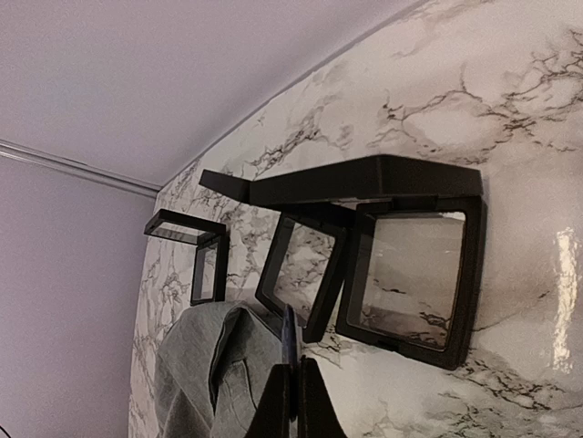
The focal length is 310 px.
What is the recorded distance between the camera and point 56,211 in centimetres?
63.2

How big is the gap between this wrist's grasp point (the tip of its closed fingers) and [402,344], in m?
0.06

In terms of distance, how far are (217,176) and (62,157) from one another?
2.283 ft

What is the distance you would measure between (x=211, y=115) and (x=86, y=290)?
0.55 m

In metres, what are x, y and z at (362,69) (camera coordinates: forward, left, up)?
(0.201, -0.055, 0.104)

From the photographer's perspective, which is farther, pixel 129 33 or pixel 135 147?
pixel 135 147

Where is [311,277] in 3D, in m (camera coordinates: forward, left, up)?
(0.194, -0.017, -0.038)

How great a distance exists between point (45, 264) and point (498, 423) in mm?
829

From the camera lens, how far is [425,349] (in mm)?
111

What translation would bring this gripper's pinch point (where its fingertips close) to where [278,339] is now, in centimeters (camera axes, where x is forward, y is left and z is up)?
(9.2, 0.5, -2.5)

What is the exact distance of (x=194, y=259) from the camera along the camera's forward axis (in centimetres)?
38.3

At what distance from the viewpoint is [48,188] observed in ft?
2.05

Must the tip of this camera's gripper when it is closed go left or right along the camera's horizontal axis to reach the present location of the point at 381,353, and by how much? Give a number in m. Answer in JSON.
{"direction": "right", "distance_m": 0.046}

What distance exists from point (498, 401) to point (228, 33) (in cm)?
32.0

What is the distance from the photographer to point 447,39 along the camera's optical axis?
0.14m

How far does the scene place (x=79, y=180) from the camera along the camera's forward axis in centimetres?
67.5

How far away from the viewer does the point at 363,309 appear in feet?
0.50

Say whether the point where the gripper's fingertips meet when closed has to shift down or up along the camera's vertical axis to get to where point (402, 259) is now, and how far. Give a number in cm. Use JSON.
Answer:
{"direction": "up", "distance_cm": 3.1}

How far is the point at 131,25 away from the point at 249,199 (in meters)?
0.25

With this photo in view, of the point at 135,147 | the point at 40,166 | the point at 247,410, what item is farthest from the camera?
the point at 40,166

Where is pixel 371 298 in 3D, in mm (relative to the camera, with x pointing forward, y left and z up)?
(150, -44, -41)

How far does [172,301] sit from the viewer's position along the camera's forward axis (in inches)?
16.67

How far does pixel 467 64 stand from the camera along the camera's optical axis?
131mm

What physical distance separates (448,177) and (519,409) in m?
0.09

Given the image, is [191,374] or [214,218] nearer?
[191,374]

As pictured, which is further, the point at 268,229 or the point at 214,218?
the point at 214,218

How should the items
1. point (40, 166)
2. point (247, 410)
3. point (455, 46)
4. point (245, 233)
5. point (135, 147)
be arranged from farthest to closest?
point (40, 166)
point (135, 147)
point (245, 233)
point (247, 410)
point (455, 46)
